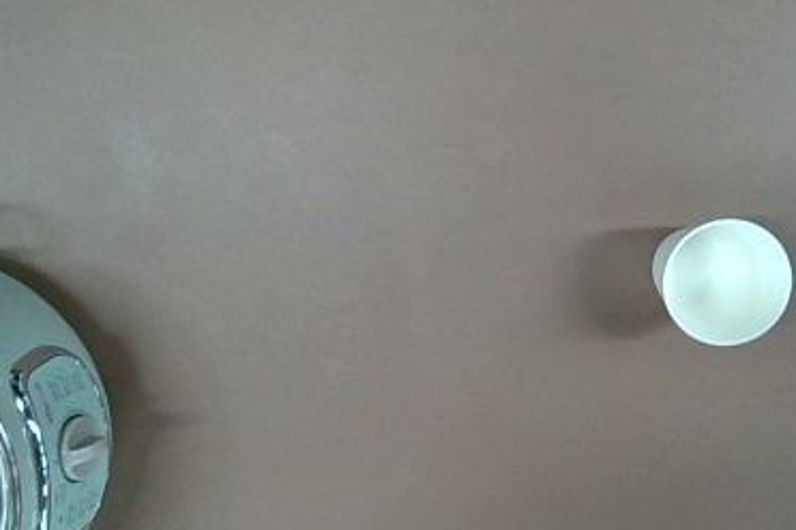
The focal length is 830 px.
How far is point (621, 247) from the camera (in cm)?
57.9
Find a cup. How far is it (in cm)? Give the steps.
Pixel: (724, 273)
Opposite edges: (663, 299), (790, 265)
Size in the image = √((790 − 663)² + (299 − 265)²) = 131 px
Actual size ≈ 7.7 cm
Distance from the camera = focal length × actual size / size in the image = 830 × 7.7 / 131 = 48.8 cm
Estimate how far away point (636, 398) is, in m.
0.591
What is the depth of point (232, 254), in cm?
57.8
